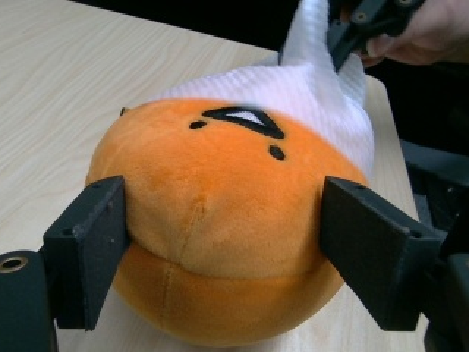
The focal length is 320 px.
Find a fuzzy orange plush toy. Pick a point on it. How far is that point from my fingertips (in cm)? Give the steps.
Where the fingertips would meet: at (223, 181), depth ~ 11.2 cm
Fuzzy orange plush toy: at (214, 220), depth ~ 8.7 cm
Ahead = object depth - fingertip depth = 8.7 - 11.2 = -2.5 cm
Right of the fingertips ~ -0.4 cm
Down from the fingertips ~ 1.0 cm
Distance = sqrt(ahead**2 + right**2 + down**2) = sqrt((-2.5)**2 + (-0.4)**2 + 1.0**2) = 2.7 cm
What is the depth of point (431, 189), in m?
1.269
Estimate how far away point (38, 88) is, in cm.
29.1
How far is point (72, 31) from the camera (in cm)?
38.9
